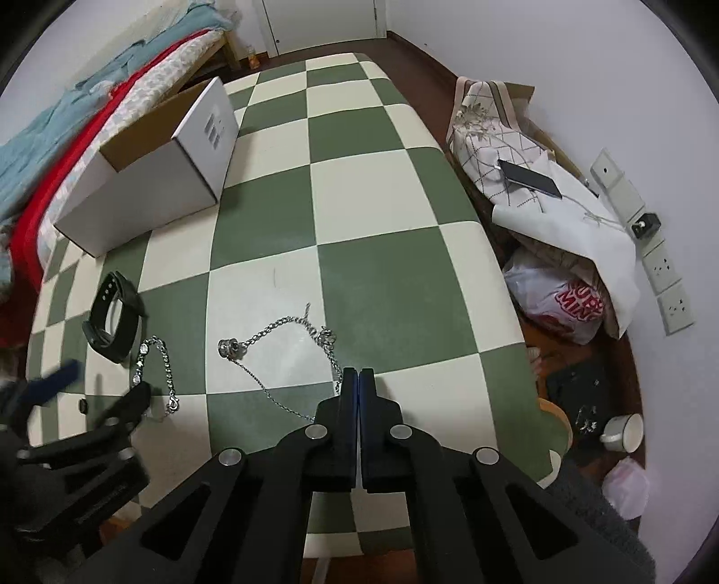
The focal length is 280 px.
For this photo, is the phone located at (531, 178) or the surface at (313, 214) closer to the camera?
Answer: surface at (313, 214)
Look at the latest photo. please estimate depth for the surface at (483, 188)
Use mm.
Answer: 524
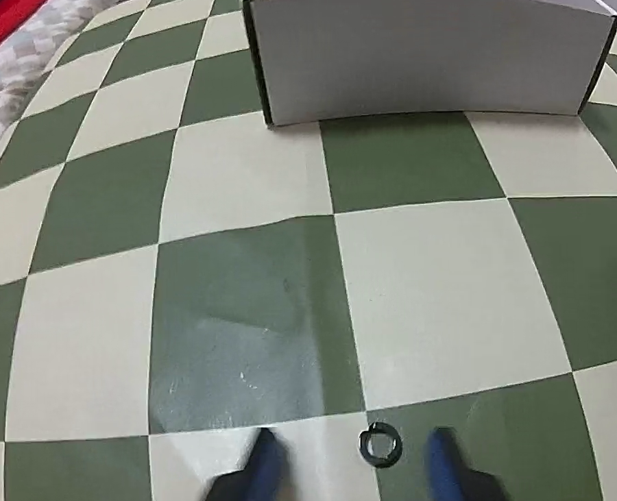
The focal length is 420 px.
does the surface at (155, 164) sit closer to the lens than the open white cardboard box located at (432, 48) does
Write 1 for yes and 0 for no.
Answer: 0
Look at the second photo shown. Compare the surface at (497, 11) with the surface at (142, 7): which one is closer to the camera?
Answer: surface at (497, 11)
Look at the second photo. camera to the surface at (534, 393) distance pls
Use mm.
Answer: 119
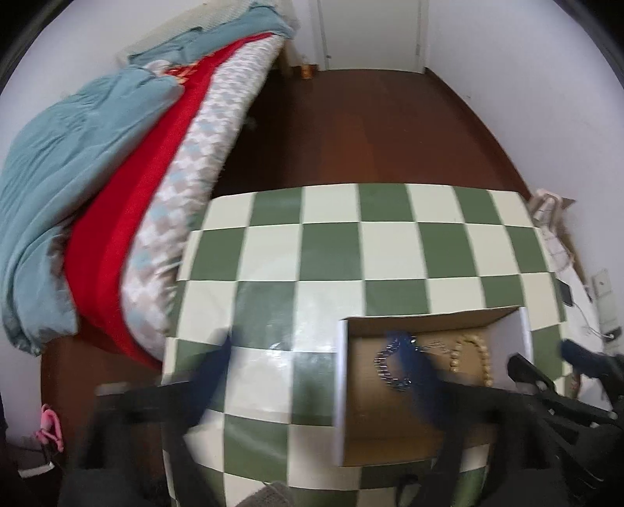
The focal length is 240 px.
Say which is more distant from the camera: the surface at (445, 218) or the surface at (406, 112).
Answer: surface at (406, 112)
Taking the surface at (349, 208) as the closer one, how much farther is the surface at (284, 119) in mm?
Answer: 874
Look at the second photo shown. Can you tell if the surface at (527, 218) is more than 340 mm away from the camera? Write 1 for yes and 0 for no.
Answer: 0
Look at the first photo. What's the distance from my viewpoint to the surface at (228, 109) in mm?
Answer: 192
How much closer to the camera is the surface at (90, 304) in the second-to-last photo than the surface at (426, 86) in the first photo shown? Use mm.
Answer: 836
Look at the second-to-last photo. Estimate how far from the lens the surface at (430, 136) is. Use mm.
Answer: 192
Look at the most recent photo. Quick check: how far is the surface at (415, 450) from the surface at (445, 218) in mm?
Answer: 286
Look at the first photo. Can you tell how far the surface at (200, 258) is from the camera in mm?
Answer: 169
